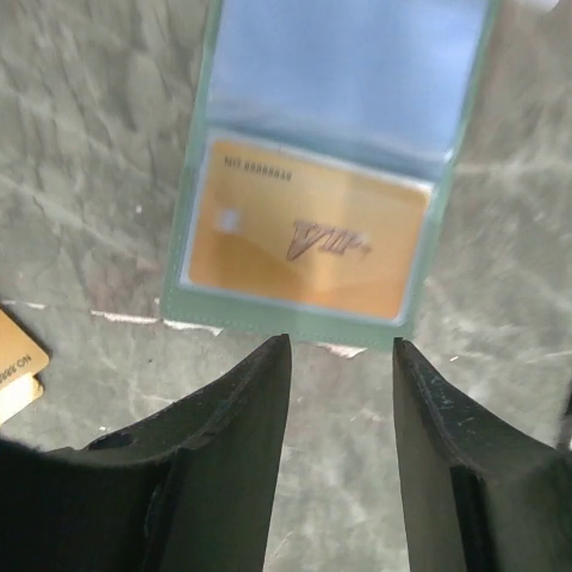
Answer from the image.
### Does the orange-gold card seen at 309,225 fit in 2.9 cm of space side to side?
No

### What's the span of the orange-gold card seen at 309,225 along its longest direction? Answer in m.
Maybe 0.088 m.

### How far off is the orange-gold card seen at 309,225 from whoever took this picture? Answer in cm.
Roughly 20.2 cm.

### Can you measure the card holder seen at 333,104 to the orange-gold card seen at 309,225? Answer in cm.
They're about 4.6 cm apart.

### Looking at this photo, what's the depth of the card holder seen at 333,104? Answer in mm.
About 192 mm from the camera.

